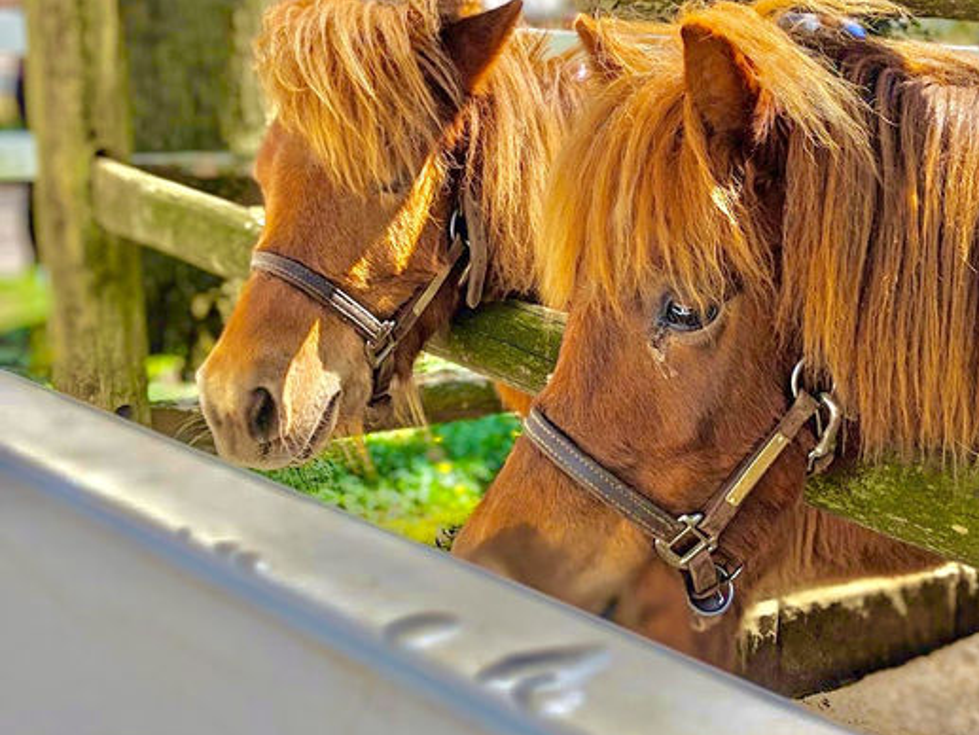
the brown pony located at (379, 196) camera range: 58.0 inches.
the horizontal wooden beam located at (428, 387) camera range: 74.4 inches.
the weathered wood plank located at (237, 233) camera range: 69.9 inches.
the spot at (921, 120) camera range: 44.3 inches.
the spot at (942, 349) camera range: 43.8 inches.
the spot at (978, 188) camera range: 43.5 inches.
